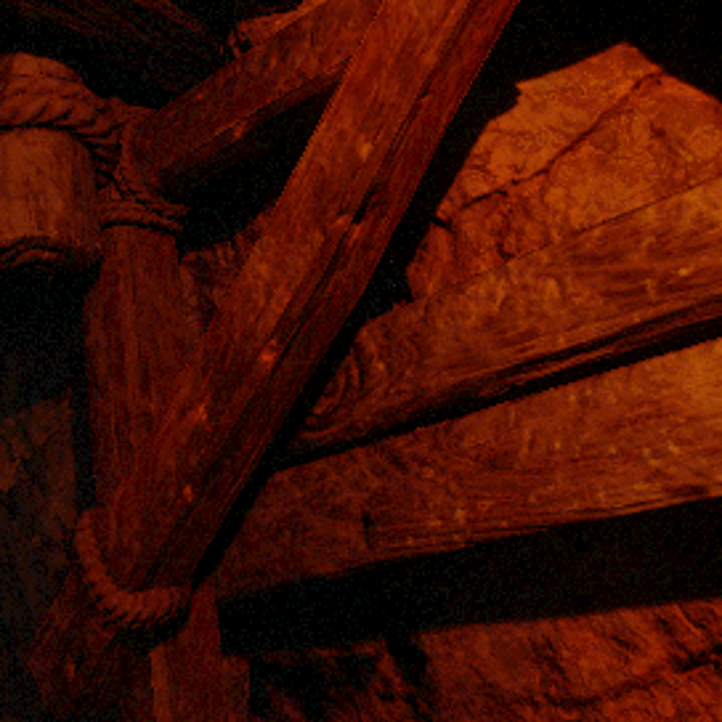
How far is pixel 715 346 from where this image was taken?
150 centimetres

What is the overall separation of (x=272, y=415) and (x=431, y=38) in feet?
2.64

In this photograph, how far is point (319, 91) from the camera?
6.09 feet

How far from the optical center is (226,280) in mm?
2590

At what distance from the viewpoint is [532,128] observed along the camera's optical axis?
2017 millimetres

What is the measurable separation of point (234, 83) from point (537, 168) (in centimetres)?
76

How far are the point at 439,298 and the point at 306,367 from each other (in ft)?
1.06

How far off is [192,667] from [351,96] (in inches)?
50.4

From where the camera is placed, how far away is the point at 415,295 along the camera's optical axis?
2.14 metres

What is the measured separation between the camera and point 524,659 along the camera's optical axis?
6.78ft

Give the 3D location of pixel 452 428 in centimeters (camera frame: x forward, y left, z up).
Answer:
(177, -18, -12)

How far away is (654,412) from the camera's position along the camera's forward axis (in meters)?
1.55

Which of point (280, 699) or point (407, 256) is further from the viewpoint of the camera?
point (280, 699)

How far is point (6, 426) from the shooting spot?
9.52 ft

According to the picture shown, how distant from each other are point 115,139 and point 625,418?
139cm

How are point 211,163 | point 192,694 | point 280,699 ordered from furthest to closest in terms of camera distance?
point 280,699, point 211,163, point 192,694

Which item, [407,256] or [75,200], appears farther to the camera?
[407,256]

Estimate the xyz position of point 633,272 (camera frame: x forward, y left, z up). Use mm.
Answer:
(1587, -495, 176)

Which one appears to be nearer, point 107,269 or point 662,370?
point 662,370

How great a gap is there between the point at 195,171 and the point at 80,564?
96 cm

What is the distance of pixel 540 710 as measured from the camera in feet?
6.71

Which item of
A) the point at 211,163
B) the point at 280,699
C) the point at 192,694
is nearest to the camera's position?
the point at 192,694

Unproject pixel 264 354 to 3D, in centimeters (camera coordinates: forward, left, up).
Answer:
(164, 19, 2)
